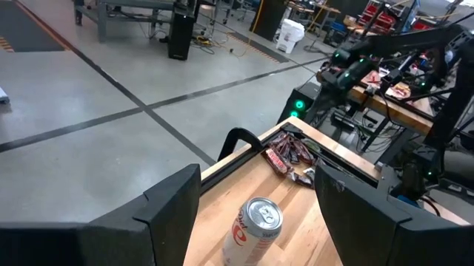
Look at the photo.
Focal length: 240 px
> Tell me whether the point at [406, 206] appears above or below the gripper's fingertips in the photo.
below
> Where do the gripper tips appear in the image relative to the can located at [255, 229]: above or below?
above
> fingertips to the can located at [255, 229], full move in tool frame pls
1.2 cm right, 17.3 cm down and 16.1 cm forward
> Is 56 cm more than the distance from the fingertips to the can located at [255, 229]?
yep
